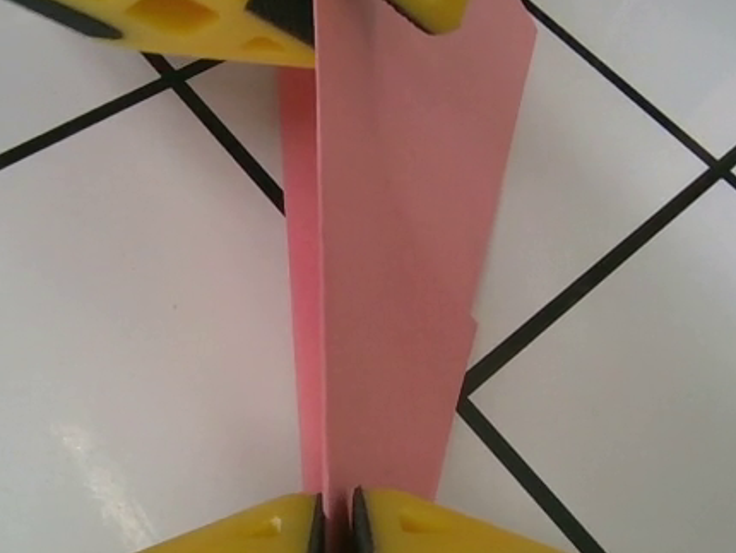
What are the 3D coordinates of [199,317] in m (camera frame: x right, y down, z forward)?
(-0.034, 0.008, 0.135)

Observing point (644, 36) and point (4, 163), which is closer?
point (4, 163)

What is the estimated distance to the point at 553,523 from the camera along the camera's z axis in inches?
5.07

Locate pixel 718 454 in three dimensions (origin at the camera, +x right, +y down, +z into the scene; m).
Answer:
(0.072, 0.036, 0.142)

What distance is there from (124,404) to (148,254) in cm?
3.2

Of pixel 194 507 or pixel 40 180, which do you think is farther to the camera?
pixel 40 180

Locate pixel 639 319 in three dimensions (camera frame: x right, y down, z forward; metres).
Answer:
(0.060, 0.010, 0.154)

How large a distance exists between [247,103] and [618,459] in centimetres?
11.4

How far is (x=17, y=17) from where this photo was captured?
162mm

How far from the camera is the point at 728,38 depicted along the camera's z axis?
20.7 centimetres

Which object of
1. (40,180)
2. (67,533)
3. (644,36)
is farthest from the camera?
(644,36)

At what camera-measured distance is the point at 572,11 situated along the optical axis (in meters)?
0.200

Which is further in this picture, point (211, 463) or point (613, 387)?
point (613, 387)

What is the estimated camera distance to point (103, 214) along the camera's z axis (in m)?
0.141

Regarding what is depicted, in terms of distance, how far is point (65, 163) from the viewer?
14.5 cm

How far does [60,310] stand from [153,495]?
4.1cm

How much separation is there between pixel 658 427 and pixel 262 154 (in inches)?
4.09

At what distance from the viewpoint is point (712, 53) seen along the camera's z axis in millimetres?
202

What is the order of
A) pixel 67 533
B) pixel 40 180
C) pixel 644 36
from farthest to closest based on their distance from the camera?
pixel 644 36 → pixel 40 180 → pixel 67 533

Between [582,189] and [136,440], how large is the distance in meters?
0.118

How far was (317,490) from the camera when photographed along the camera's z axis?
124 mm

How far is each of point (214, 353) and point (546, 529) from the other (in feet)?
0.234

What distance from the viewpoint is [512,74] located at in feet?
0.592
